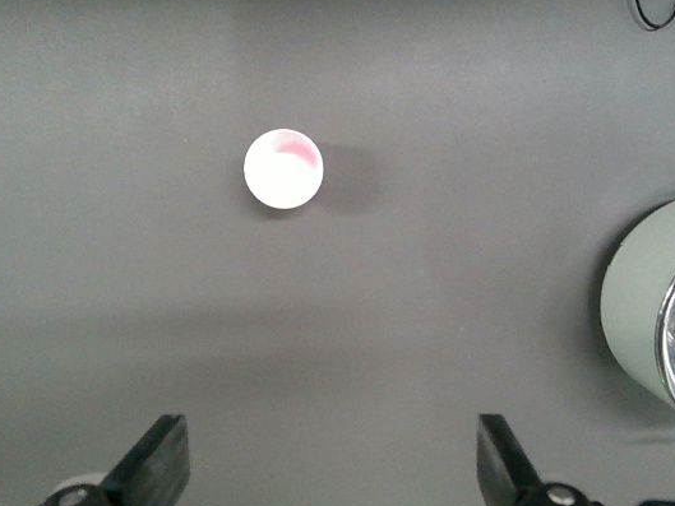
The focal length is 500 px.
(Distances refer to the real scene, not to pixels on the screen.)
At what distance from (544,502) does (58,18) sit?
634 mm

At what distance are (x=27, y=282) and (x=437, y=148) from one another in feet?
1.656

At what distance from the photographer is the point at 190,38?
538mm

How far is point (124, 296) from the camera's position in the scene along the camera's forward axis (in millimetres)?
594

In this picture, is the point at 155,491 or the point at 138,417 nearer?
the point at 155,491

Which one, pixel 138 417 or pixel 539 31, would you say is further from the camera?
pixel 138 417

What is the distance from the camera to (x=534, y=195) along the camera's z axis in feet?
1.826

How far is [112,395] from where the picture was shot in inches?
24.31

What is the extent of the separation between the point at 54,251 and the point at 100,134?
14.9 centimetres

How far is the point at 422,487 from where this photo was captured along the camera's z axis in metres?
0.629

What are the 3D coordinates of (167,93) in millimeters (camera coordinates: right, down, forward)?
(-186, -175, 550)

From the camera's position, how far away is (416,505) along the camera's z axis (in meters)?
0.634

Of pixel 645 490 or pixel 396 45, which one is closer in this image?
pixel 396 45

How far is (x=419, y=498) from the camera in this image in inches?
24.91

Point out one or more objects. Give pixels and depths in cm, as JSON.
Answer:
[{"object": "cup", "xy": [285, 170], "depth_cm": 54.8}]

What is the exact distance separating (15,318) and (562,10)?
718 mm

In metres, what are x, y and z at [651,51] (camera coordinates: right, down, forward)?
(0.343, -0.220, 0.524)

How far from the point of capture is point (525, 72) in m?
0.533
